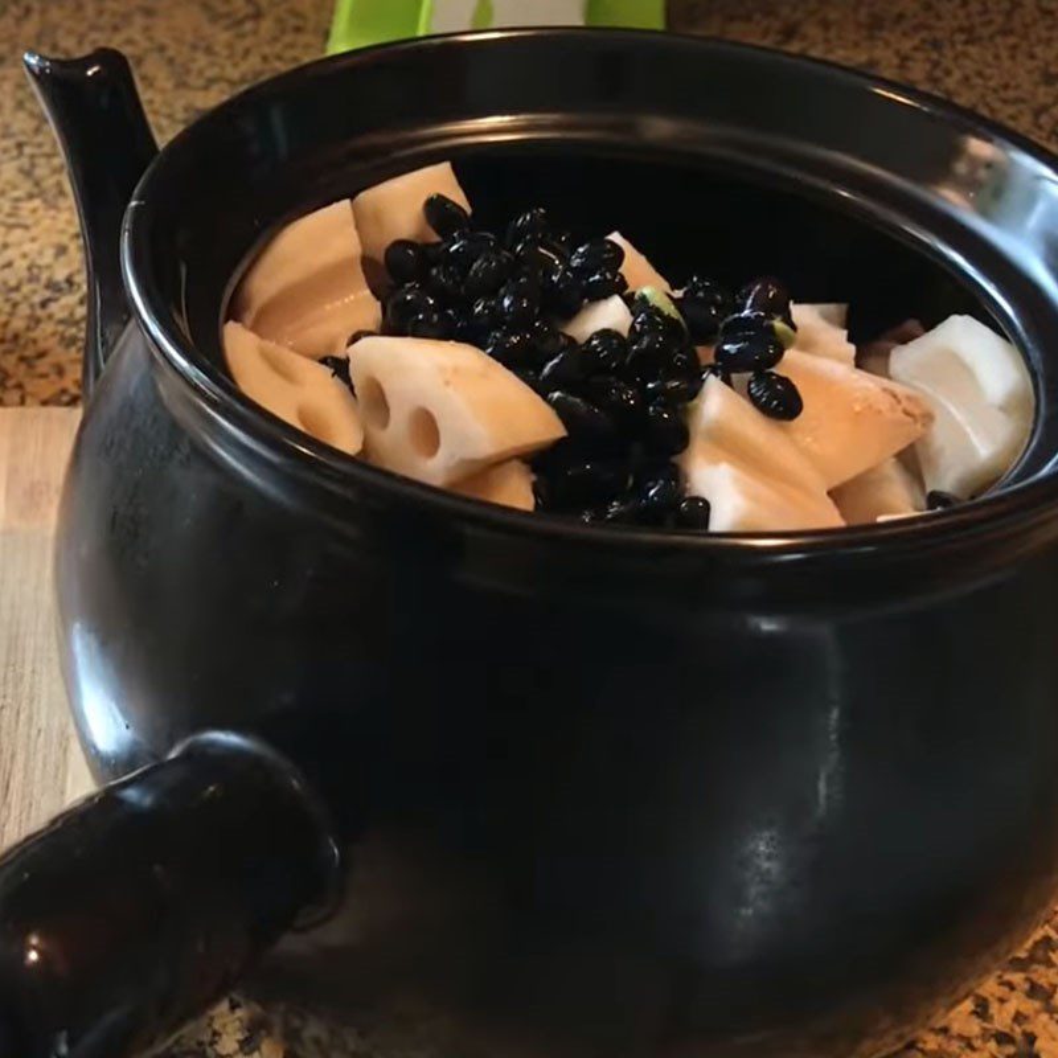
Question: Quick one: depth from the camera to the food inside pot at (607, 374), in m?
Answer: Roughly 0.487m.

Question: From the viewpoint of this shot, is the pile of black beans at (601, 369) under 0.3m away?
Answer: no

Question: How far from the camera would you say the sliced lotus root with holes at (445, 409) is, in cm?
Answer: 46.7cm or so.

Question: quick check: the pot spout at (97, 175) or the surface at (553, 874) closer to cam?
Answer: Looks like the surface at (553, 874).

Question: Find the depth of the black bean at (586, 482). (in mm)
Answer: About 475mm from the camera.

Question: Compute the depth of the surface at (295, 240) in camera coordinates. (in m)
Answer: 0.506m.

